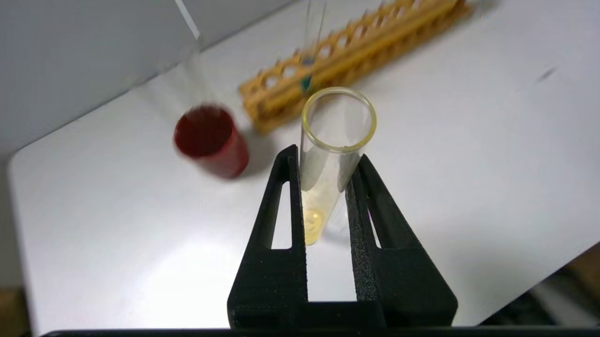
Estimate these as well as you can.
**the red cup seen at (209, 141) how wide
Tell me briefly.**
For the red cup seen at (209, 141), the width is 10.6 centimetres.

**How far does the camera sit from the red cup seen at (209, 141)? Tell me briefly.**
The red cup seen at (209, 141) is at a depth of 42.4 centimetres.

